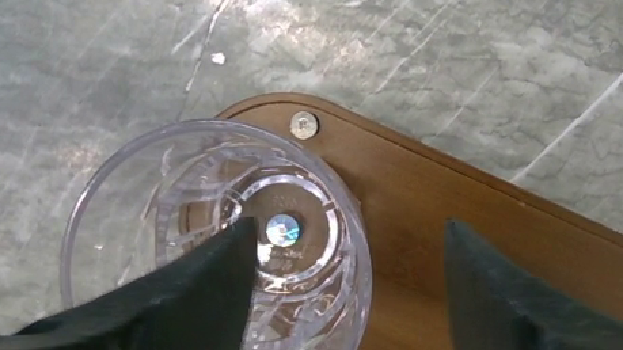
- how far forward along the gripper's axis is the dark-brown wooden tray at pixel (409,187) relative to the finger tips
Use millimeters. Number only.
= 55
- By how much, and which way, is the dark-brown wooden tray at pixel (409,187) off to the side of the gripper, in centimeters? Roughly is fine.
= right by 2
